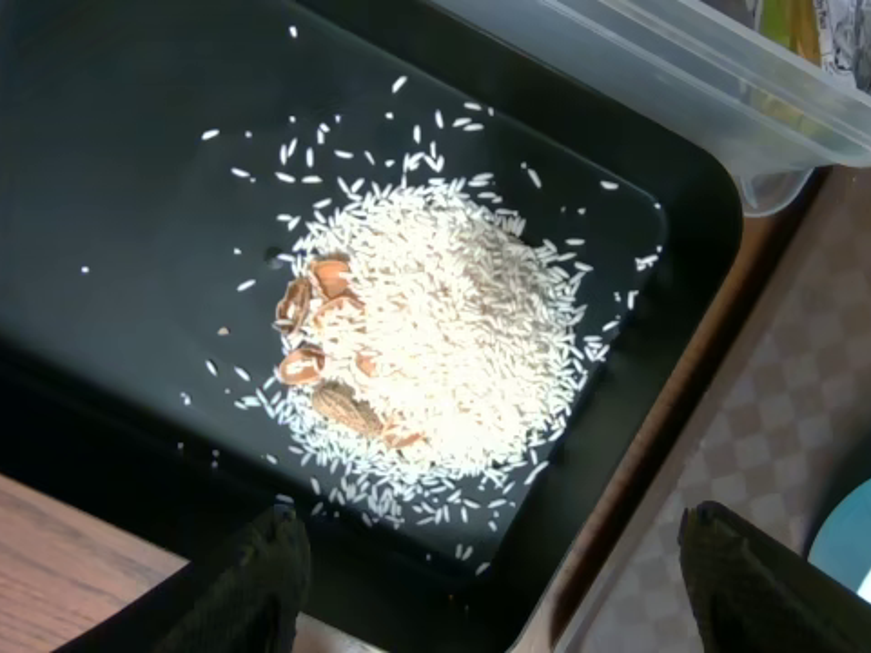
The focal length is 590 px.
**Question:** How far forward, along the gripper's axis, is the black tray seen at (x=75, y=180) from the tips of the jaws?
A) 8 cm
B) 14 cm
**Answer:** B

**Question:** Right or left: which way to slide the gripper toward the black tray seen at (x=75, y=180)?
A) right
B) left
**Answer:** B

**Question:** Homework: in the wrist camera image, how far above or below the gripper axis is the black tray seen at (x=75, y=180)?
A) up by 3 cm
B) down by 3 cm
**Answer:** A

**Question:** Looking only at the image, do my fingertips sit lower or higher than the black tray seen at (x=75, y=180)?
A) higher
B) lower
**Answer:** B

